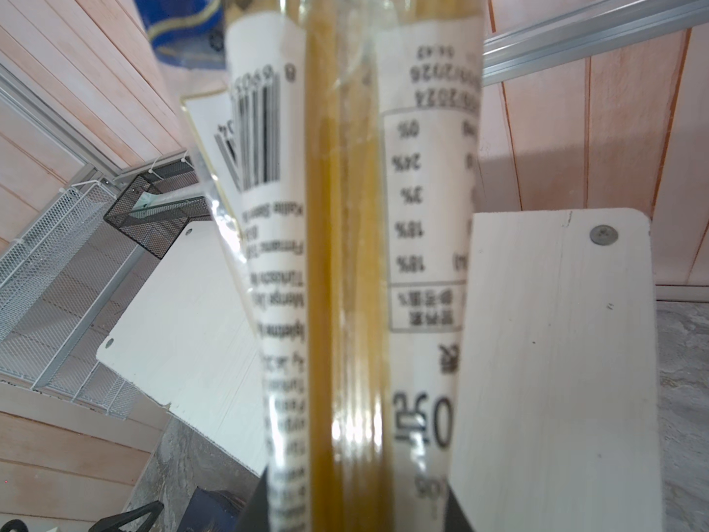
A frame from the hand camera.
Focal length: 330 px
depth of the surface at (70, 157)
a: 66.0 cm
b: 45.6 cm
-> a
Depth estimate for the surface at (539, 495), please.
a: 24.8 cm
b: 8.5 cm
c: 14.5 cm
d: 42.5 cm
-> c
Say the depth of the surface at (480, 509).
a: 4.5 cm
b: 8.3 cm
c: 15.3 cm
-> c
What is the true 3D distance from the surface at (16, 197) to the surface at (661, 140)?
a: 97.3 cm
b: 162.5 cm
-> a
Q: distance between the surface at (539, 495) and the surface at (527, 493)?
-> 0.5 cm
the camera and the surface at (527, 493) more than 28 cm apart?
a: No
b: Yes
-> a
Please tell me the depth of the surface at (661, 140) as seen from the camera.
a: 316.9 cm
b: 32.3 cm
c: 147.9 cm
d: 69.1 cm
-> b
Which of the two, the surface at (16, 197) or the surface at (536, 175), is further from the camera?
a: the surface at (16, 197)
b: the surface at (536, 175)
-> a
